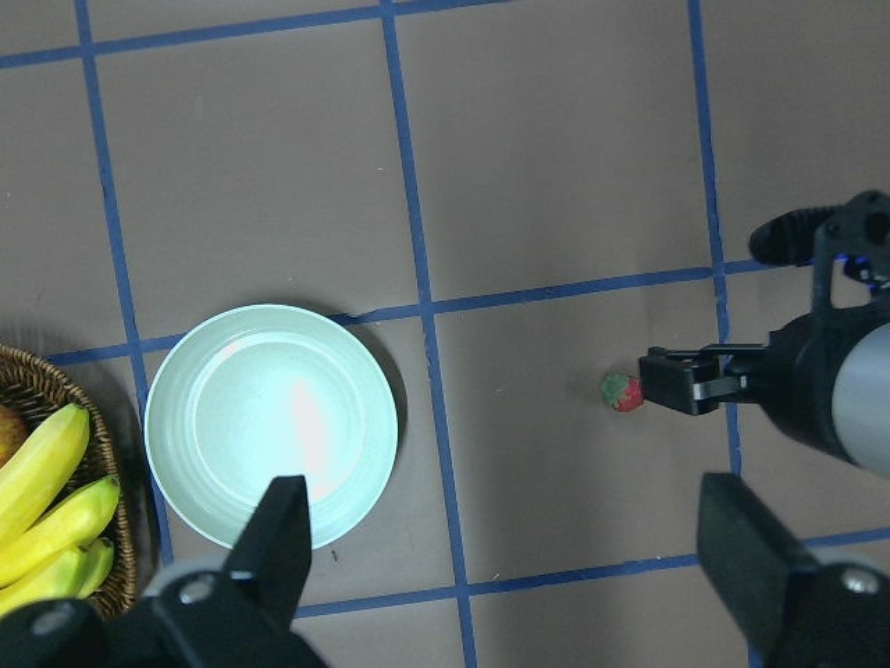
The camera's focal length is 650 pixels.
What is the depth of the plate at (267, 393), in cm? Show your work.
Physical size ≈ 19.4 cm
Edge pixels: (145, 424), (396, 428)
Size in pixels = sqrt((396 - 145)^2 + (428 - 424)^2) = 251 px
Distance = focal length * physical size / size in pixels = 650 * 19.4 / 251 = 50.2 cm
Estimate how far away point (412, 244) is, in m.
0.518
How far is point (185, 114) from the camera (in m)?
0.507
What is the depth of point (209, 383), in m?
0.515
